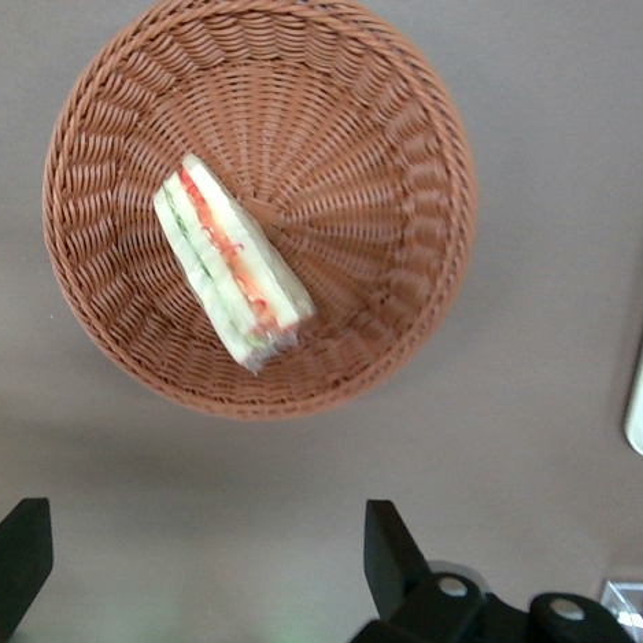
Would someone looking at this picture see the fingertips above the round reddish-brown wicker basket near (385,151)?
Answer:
No.
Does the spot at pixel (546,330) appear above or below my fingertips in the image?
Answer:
Above.
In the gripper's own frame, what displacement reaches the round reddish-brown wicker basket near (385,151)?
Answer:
Right by 10.9 cm / up by 14.6 cm / forward by 24.3 cm.
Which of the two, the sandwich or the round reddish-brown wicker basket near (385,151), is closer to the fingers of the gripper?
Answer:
The sandwich.
